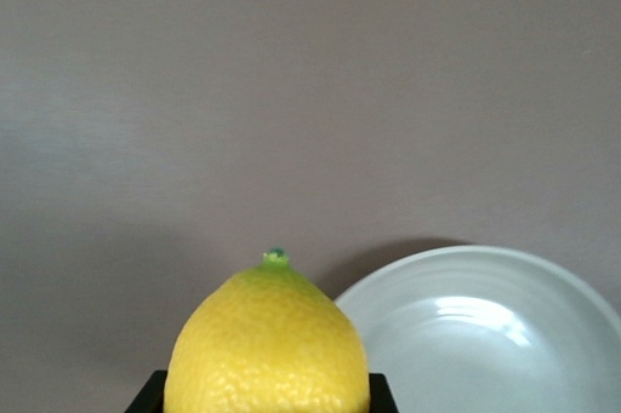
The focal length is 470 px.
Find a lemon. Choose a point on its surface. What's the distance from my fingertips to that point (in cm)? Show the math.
Where the fingertips would meet: pixel (269, 407), depth ≈ 16.4 cm
Lemon: pixel (266, 406), depth ≈ 11.6 cm
Forward = object depth - fingertip depth = 11.6 - 16.4 = -4.8 cm
Right of the fingertips ≈ 0.2 cm
Down from the fingertips ≈ -1.9 cm
Straight-line distance = √(forward² + right² + down²) = √((-4.8)² + 0.2² + (-1.9)²) = 5.2 cm
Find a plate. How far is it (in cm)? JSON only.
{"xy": [497, 349], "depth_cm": 25.6}
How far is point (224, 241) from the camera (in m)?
0.259
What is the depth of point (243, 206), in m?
0.259
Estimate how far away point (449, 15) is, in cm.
25.8
